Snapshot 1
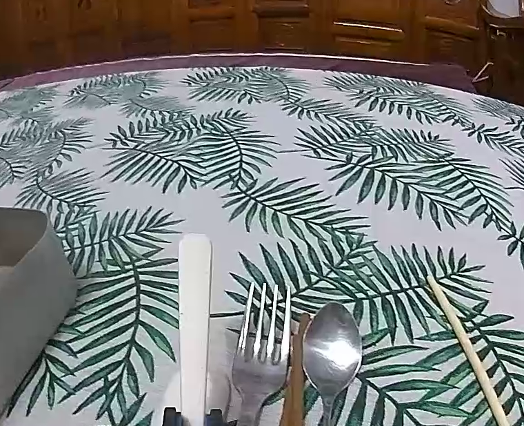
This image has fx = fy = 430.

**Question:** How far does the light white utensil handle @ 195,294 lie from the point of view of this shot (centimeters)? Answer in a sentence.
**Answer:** Its depth is about 14 centimetres.

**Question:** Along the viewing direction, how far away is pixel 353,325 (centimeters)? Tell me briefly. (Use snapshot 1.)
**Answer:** 20 centimetres, roughly.

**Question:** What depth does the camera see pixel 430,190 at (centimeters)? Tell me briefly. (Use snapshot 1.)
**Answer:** Maybe 33 centimetres.

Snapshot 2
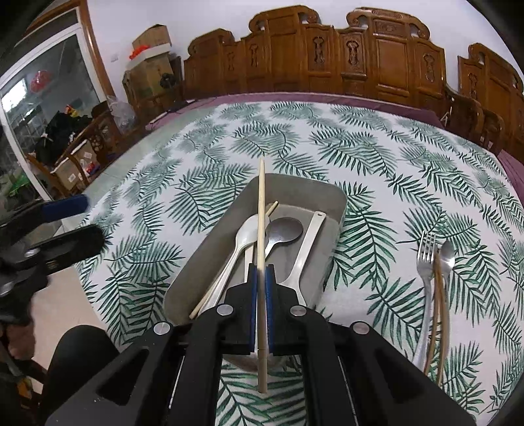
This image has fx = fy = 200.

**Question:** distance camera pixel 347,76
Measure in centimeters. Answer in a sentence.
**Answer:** Its depth is about 90 centimetres.

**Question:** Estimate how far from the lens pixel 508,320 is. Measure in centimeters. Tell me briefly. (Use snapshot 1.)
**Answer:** Roughly 22 centimetres.

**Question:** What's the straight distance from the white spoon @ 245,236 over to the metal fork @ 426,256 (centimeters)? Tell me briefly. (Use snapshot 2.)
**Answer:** Straight line: 23 centimetres.

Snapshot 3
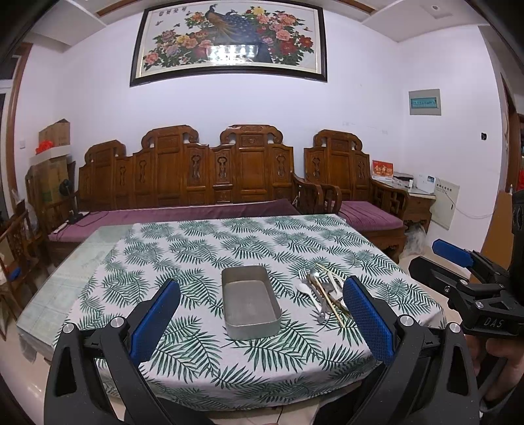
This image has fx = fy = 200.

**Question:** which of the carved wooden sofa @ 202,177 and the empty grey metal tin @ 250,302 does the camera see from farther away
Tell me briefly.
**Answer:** Probably the carved wooden sofa.

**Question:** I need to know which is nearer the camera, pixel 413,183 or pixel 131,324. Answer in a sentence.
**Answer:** It's pixel 131,324.

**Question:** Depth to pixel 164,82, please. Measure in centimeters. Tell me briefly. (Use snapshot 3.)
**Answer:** 129 centimetres.

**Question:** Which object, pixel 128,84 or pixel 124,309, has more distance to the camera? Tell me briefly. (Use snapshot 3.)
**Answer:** Pixel 128,84, by depth.

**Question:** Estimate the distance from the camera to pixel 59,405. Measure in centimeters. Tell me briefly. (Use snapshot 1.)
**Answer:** Approximately 18 centimetres.

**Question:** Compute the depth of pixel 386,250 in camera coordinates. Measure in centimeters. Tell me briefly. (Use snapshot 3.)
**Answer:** Roughly 139 centimetres from the viewpoint.

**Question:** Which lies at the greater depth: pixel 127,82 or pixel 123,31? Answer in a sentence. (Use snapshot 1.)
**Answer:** That's pixel 123,31.

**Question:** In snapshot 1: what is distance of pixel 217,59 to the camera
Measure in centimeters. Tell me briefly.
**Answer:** Estimated at 117 centimetres.

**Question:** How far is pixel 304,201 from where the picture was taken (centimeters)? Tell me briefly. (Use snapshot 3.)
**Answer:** Roughly 137 centimetres.

